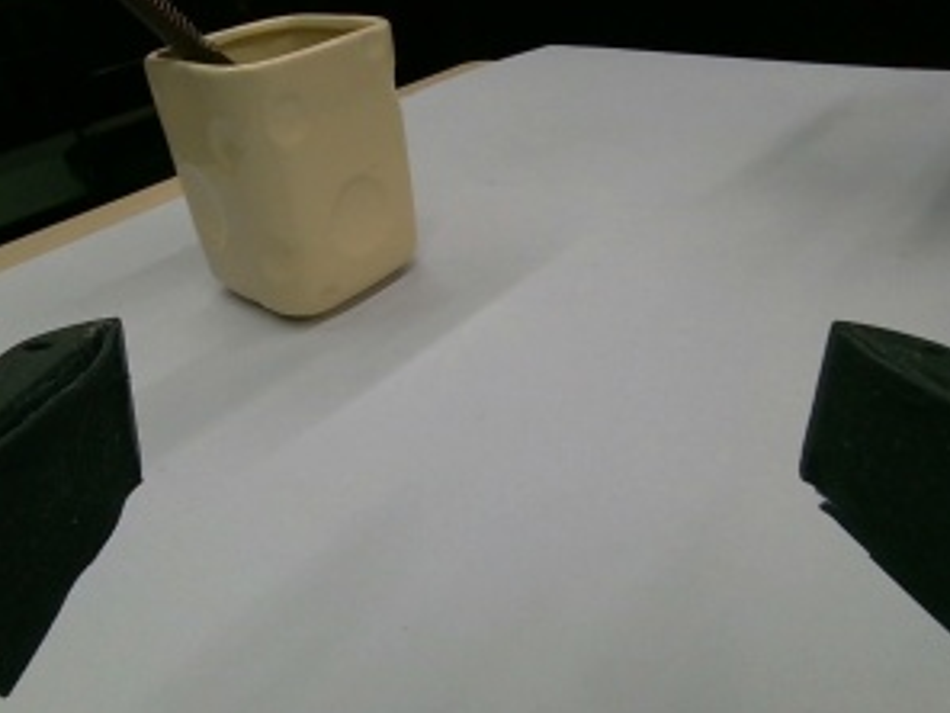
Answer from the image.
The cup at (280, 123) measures 97mm across.
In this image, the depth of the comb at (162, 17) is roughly 253mm.
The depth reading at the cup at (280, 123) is 256mm.
